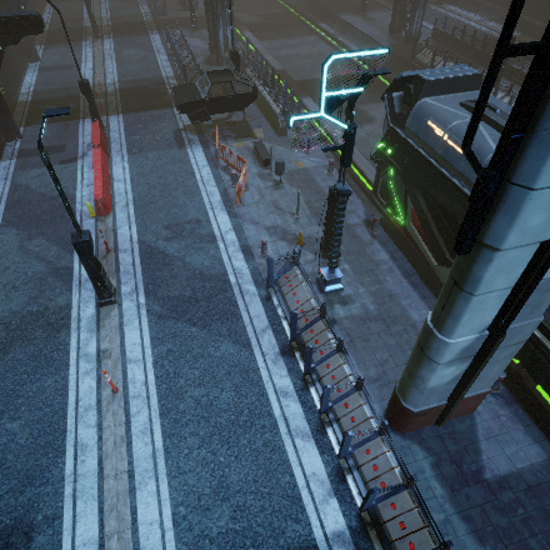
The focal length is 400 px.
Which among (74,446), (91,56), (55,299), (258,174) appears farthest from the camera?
(91,56)

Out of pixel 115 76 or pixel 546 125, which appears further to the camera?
pixel 115 76

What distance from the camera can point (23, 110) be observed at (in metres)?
23.6

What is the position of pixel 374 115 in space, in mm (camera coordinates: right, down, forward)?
(5938, -9344, 25353)

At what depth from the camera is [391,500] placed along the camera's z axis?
25.4 feet

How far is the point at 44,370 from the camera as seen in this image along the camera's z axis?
35.3 ft

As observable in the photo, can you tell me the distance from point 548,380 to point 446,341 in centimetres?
439

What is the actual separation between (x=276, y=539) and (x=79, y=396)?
20.2 feet

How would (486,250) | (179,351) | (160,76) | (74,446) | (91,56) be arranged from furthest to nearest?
(91,56) → (160,76) → (179,351) → (74,446) → (486,250)

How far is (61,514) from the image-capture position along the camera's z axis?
316 inches

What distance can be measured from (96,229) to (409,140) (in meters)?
11.5

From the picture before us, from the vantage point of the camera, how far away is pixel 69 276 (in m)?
13.5

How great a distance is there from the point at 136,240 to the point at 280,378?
793 cm

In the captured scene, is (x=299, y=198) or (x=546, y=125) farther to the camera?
(x=299, y=198)

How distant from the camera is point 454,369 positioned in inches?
300

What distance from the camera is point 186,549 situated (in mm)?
7523

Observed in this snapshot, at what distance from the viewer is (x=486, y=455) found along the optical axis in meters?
8.95

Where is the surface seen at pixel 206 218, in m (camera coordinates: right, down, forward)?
(-2.66, -2.12, 15.94)

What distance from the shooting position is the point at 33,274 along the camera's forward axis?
13637mm

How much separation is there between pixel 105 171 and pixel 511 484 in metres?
18.0

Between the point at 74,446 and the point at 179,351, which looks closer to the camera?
the point at 74,446

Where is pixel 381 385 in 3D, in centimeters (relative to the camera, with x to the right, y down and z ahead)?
(283, 297, 1035)

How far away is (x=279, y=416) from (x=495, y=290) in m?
5.83
